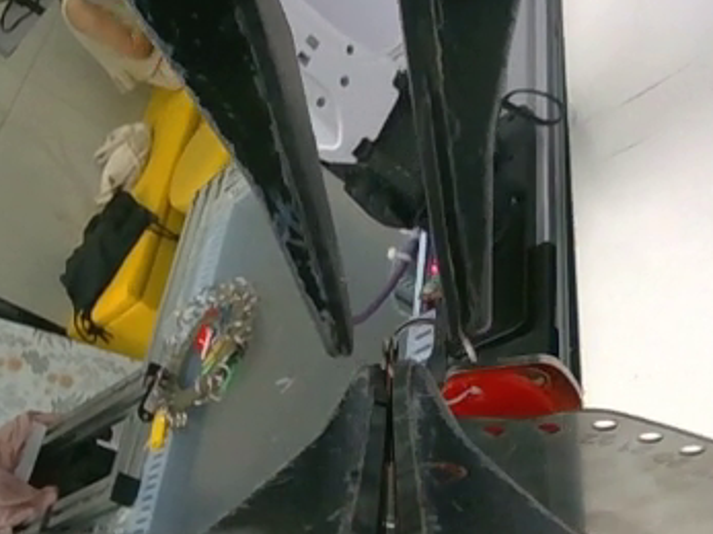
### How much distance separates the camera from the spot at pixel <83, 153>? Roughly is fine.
I'd estimate 2.97 m.

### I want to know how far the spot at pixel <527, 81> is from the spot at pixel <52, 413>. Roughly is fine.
My estimate is 0.73 m.

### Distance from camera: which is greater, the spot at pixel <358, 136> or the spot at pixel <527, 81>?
The spot at pixel <527, 81>, it's more distant.

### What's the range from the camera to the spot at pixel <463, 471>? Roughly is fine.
Maybe 0.09 m.

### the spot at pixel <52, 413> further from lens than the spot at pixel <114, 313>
No

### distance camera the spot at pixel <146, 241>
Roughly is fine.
Depth: 2.57 m.

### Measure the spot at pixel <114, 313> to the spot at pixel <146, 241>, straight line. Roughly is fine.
About 0.22 m, straight-line.

